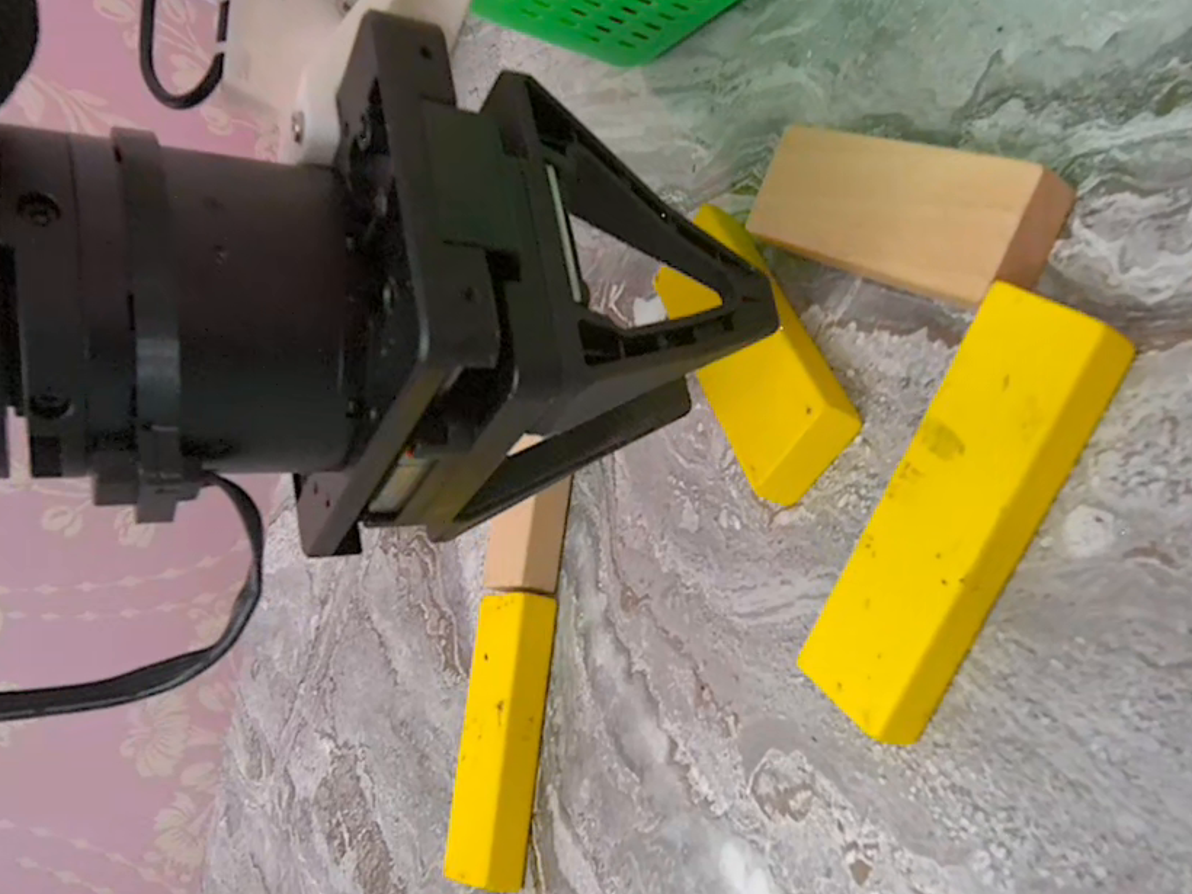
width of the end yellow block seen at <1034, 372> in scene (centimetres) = 3
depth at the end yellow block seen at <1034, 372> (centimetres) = 19
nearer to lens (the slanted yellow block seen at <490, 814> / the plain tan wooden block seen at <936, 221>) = plain tan wooden block
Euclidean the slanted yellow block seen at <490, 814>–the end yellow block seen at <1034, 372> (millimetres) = 211
